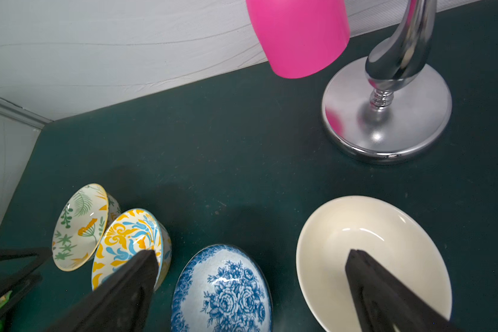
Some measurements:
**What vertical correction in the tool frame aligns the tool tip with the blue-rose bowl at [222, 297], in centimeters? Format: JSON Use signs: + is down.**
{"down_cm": 16.3}

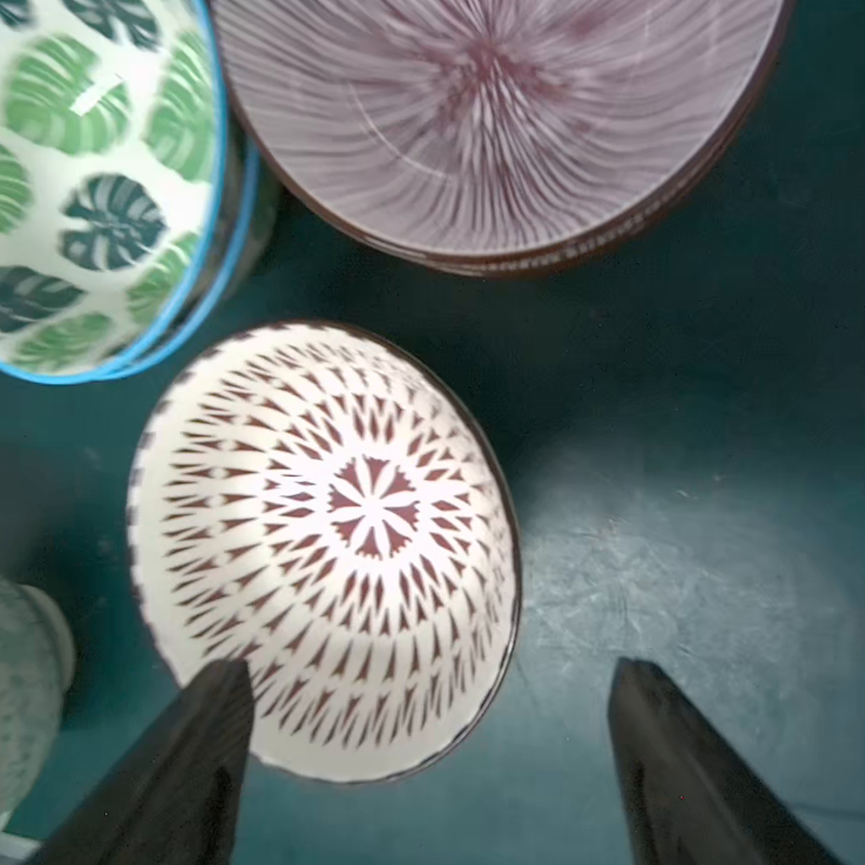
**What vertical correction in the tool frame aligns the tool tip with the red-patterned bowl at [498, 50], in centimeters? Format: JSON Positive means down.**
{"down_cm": -9.2}

